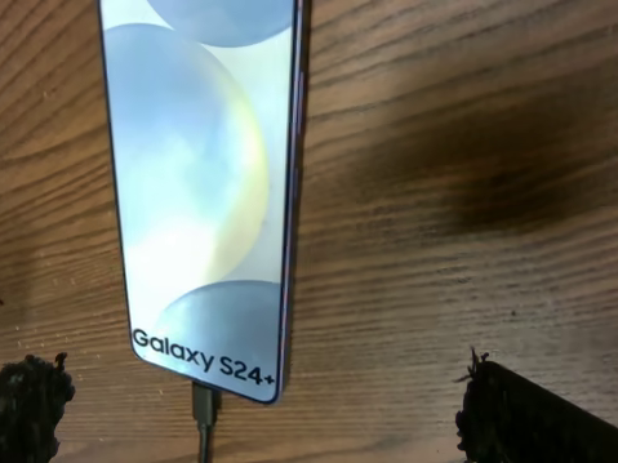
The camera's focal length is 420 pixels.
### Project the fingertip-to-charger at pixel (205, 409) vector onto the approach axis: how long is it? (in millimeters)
68

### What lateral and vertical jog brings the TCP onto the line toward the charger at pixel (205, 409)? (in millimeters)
29 to the left; 84 down

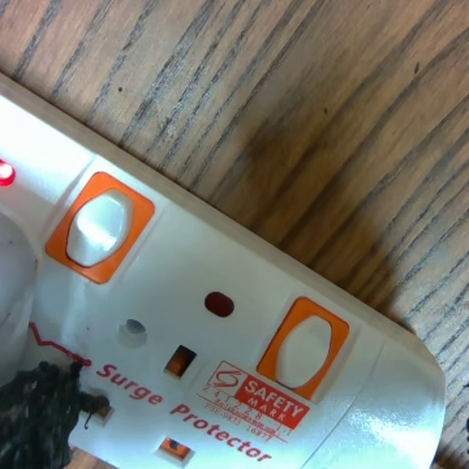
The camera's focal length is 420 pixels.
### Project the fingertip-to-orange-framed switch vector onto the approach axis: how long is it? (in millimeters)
15

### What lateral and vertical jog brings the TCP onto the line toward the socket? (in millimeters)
5 to the left; 9 up

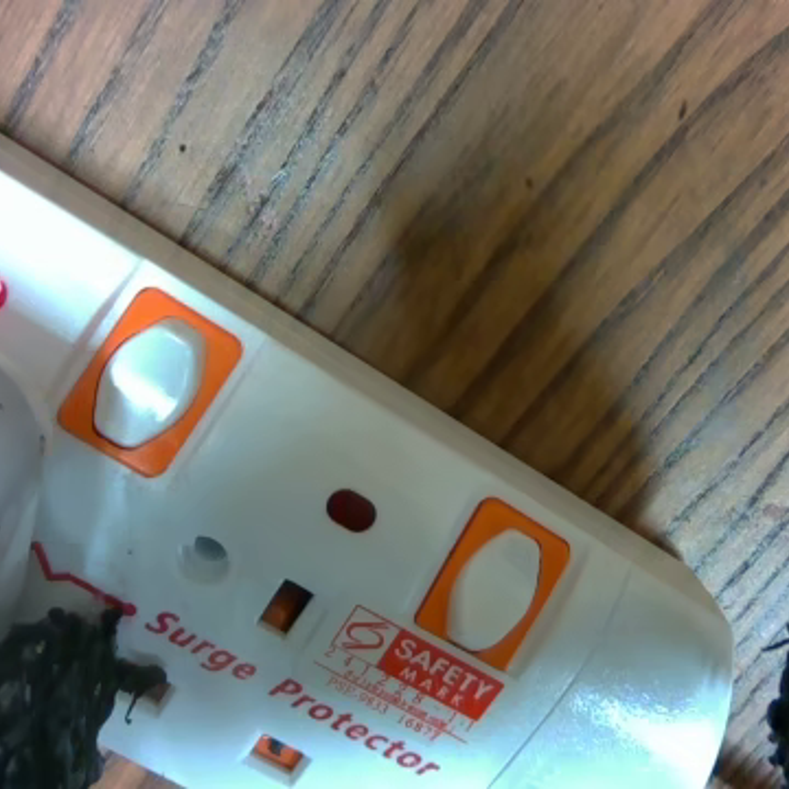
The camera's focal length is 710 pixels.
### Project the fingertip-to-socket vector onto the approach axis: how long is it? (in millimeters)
12

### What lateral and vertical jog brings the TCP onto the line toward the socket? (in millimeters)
5 to the left; 12 up

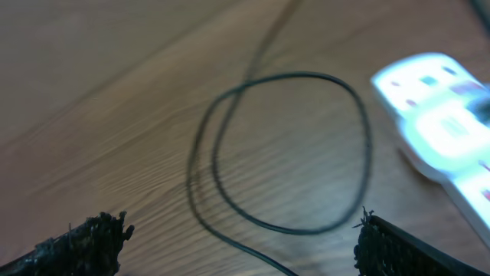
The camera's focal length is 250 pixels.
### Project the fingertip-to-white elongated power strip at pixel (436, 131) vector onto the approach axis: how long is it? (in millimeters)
88

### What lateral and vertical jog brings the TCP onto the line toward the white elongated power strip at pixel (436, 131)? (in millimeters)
136 to the right; 3 up

